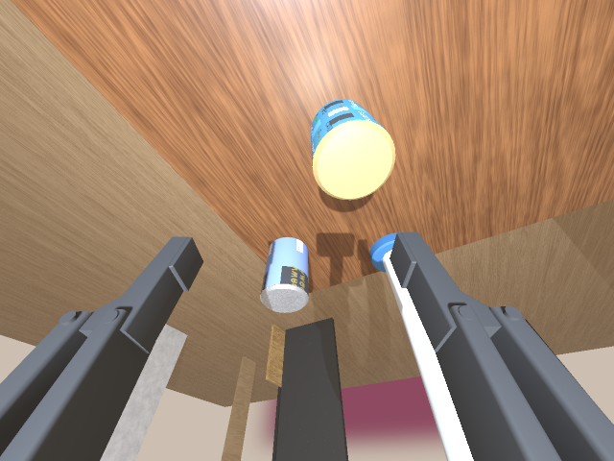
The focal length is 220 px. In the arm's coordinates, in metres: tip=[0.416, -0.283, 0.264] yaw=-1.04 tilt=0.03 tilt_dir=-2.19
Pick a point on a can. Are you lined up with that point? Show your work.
Can: pixel (349, 151)
Where the gripper would land: (301, 134)
Error right in the image ≈ 0.044 m
Error up in the image ≈ 0.016 m (measured in the arm's xy plane; from this camera angle, the point appears below the landing spot)
Image right, in the arm's axes = (cos(yaw), sin(yaw)) = (cos(-1.04), sin(-1.04)) = (0.506, -0.862)
Image up, in the arm's axes = (-sin(yaw), cos(yaw)) = (0.862, 0.506)
Move = error right * image right + error up * image up = 0.044 * (0.506, -0.862) + 0.016 * (0.862, 0.506) = (0.036, -0.030) m
New position = tip + move = (0.416, -0.283) + (0.036, -0.030) = (0.452, -0.313) m
Distance to move = sqrt(0.036^2 + (-0.030)^2) = 0.047 m
Lined up (within 0.02 m)? 0.047 >= 0.02, so no
